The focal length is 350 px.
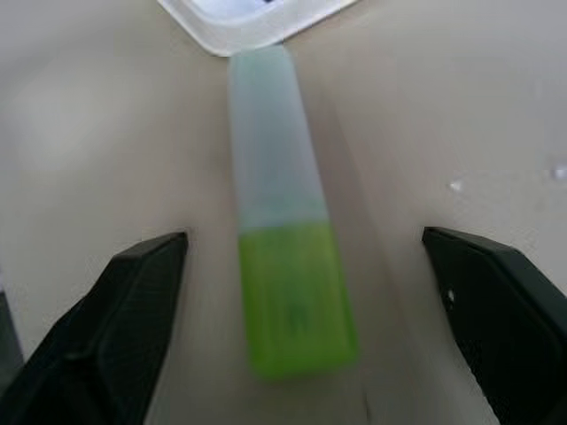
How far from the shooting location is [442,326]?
0.09 meters

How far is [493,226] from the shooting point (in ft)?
0.34

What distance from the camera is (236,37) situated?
13.1 cm

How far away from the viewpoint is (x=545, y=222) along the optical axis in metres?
0.10

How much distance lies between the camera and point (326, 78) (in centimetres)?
13.3

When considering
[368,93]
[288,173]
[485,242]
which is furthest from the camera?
[368,93]

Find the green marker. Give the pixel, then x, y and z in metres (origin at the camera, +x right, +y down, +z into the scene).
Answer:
[281, 230], at (0.001, 0.005, 0.090)

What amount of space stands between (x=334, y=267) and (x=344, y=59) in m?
0.09

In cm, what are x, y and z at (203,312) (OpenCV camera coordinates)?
(-2.1, 2.8, 9.6)

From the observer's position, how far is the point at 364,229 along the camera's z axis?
0.10 meters

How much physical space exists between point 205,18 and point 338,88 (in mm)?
56

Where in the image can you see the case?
[258,22]

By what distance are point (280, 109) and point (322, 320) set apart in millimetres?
68

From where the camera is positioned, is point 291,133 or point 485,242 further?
point 291,133

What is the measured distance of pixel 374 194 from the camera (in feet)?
0.36

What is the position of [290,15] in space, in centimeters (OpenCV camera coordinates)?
(0.4, -7.8, 13.7)

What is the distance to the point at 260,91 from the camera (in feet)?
0.38

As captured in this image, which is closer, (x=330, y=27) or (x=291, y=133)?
(x=291, y=133)
